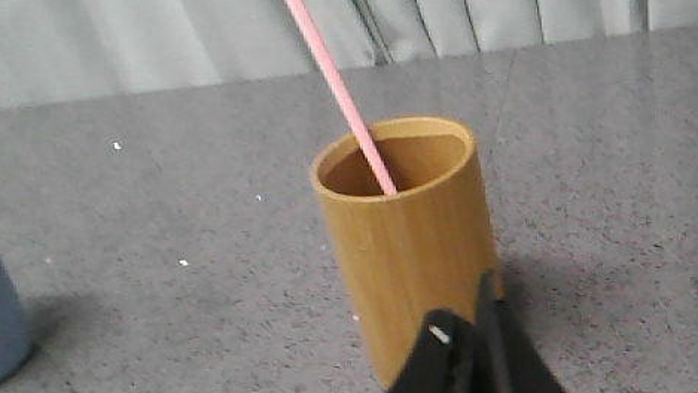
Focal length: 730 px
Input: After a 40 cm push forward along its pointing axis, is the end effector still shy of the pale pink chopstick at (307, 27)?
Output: No.
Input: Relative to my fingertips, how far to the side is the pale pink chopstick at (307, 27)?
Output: Left: 8.0 cm.
